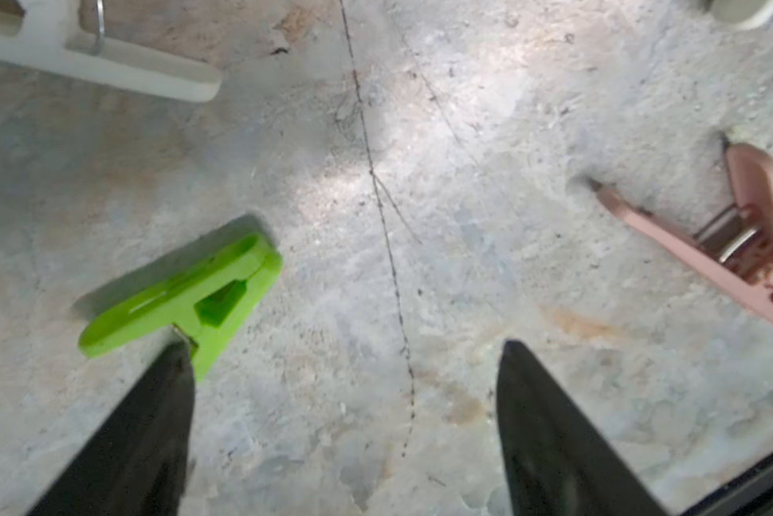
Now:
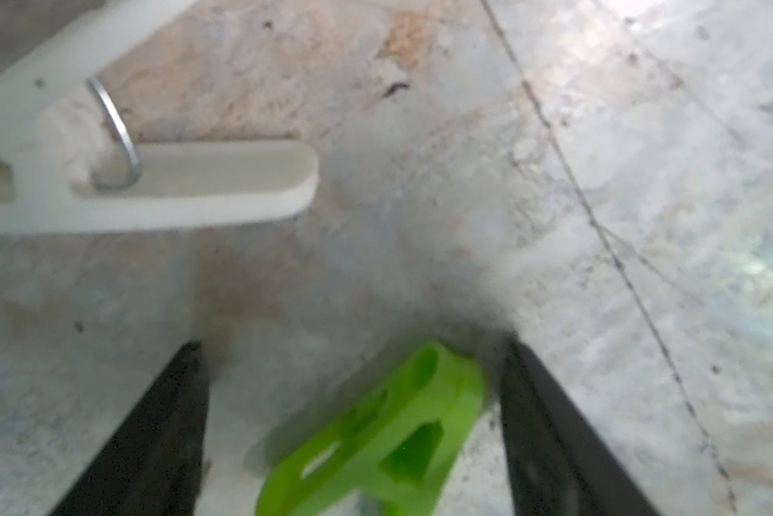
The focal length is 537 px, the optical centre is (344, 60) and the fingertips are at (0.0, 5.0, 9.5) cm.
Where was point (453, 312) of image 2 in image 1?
[272, 214]
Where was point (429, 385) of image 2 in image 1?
[246, 254]
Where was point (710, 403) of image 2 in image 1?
[412, 317]
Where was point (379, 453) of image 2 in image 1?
[196, 297]
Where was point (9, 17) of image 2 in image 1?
out of view
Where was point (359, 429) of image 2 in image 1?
[184, 282]
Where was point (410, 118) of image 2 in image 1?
[282, 72]
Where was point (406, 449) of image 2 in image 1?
[217, 297]
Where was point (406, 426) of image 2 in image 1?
[222, 280]
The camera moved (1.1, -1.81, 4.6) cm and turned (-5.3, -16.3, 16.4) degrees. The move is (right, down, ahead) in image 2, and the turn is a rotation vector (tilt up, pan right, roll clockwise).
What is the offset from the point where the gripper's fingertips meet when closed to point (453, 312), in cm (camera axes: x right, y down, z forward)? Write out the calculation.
Match in image 1: (272, 214)
Lens distortion: small
Corrected for the turn = (272, 214) rotated by (5.3, 16.3, -16.4) degrees = (463, 156)
Parallax in y = 156 - 312 = -156 px
Pixels from centre = 156 - 60 = 96 px
Depth = (focal length * move down - pixels from centre * move ahead) / parallax = (537 * (-1.81) - 96 * 4.6) / (-156) = (-971.97 - 441.6) / (-156) = -1413.57 / (-156) = 9.1 cm
Right of the camera: about 1.8 cm
Down from the camera: about 4.0 cm
Offset = (right, down, depth) - fingertips = (1.8, 4.0, 9.1) - (0.0, 5.0, 9.5) = (1.8, -1.0, -0.4) cm
If I closed now, would that point be between the fingertips? maybe
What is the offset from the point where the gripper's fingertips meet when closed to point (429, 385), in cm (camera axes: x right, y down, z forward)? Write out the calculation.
Match in image 1: (246, 254)
Lens distortion: small
Corrected for the turn = (246, 254) rotated by (5.3, 16.3, -16.4) degrees = (449, 198)
Parallax in y = 198 - 385 = -187 px
Pixels from centre = 198 - 60 = 138 px
Depth = (focal length * move down - pixels from centre * move ahead) / parallax = (537 * (-1.81) - 138 * 4.6) / (-187) = (-971.97 - 634.8) / (-187) = -1606.77 / (-187) = 8.6 cm
Right of the camera: about 1.4 cm
Down from the camera: about 4.9 cm
Offset = (right, down, depth) - fingertips = (1.4, 4.9, 8.6) - (0.0, 5.0, 9.5) = (1.4, -0.1, -0.9) cm
If I closed now, would that point be between the fingertips? yes
